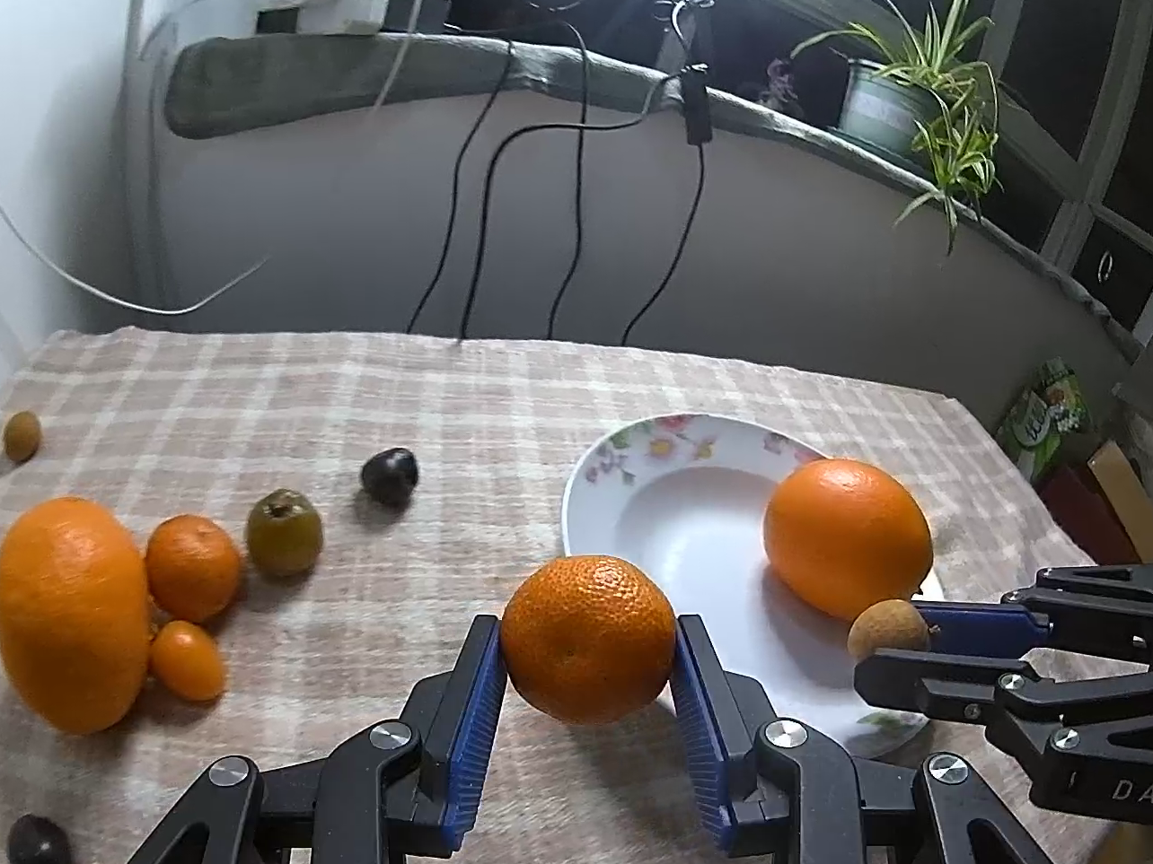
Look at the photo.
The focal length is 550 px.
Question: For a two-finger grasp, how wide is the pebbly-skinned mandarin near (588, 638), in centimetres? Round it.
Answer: 4 centimetres

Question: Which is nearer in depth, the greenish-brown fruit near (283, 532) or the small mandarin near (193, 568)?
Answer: the small mandarin

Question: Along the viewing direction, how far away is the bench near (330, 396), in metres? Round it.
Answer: 0.27 metres

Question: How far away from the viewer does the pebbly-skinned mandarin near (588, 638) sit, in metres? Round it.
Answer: 0.10 metres

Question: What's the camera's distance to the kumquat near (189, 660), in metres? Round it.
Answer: 0.14 metres

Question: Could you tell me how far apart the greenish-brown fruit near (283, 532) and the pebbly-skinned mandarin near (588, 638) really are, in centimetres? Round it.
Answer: 13 centimetres

